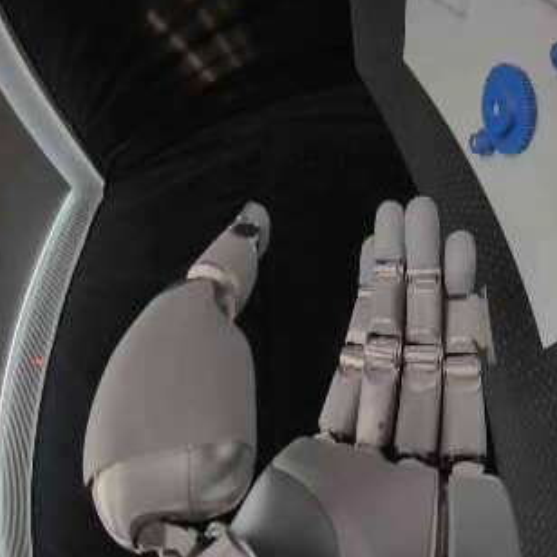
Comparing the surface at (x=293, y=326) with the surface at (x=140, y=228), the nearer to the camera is the surface at (x=293, y=326).
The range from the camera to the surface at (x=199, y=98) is 138.5 cm.
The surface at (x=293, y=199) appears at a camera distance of 104.8 cm.
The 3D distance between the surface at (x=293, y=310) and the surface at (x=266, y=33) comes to 120.0 cm.
